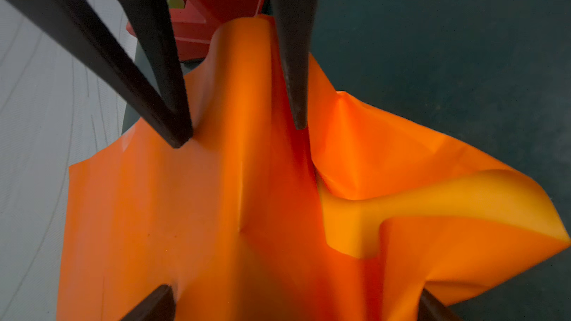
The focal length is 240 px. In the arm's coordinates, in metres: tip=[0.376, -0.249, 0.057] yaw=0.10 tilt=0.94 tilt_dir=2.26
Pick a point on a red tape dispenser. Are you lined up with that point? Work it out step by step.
Red tape dispenser: at (218, 1)
Spot straight below the gripper: (290, 301)
Offset right in the picture ~ -0.073 m
Offset up in the picture ~ 0.194 m
Picture right, in the arm's axes = (cos(yaw), sin(yaw)) = (cos(0.10), sin(0.10)) = (0.995, 0.100)
Picture up, in the arm's axes = (-sin(yaw), cos(yaw)) = (-0.100, 0.995)
Move = offset right * picture right + offset up * picture up = -0.073 * (0.995, 0.100) + 0.194 * (-0.100, 0.995) = (-0.092, 0.186) m
Goal = tip + move = (0.376, -0.249) + (-0.092, 0.186) = (0.284, -0.063) m
Distance to move = sqrt((-0.092)**2 + 0.186**2) = 0.208 m
Lined up (within 0.02 m)? 0.208 >= 0.02, so no
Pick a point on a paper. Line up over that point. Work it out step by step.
Paper: at (211, 217)
Spot straight below the gripper: (290, 301)
Offset right in the picture ~ -0.011 m
Offset up in the picture ~ 0.029 m
Picture right, in the arm's axes = (cos(yaw), sin(yaw)) = (cos(0.10), sin(0.10)) = (0.995, 0.100)
Picture up, in the arm's axes = (-sin(yaw), cos(yaw)) = (-0.100, 0.995)
Move = offset right * picture right + offset up * picture up = -0.011 * (0.995, 0.100) + 0.029 * (-0.100, 0.995) = (-0.014, 0.028) m
Goal = tip + move = (0.376, -0.249) + (-0.014, 0.028) = (0.362, -0.221) m
Distance to move = sqrt((-0.014)**2 + 0.028**2) = 0.031 m
Lined up already (within 0.02 m)? 0.031 >= 0.02, so no
